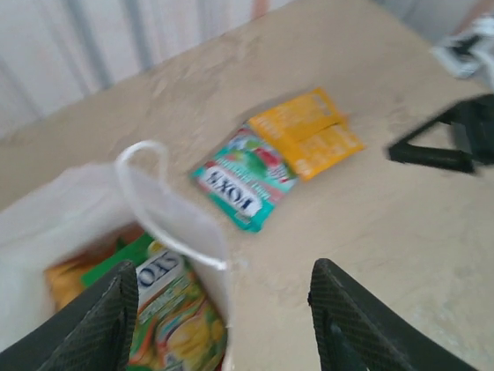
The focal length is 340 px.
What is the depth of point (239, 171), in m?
0.52
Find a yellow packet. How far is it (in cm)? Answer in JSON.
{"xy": [305, 128], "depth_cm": 54.5}
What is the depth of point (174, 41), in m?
0.65
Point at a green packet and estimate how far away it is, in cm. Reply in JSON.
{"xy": [180, 331], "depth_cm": 33.9}
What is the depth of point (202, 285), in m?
0.38
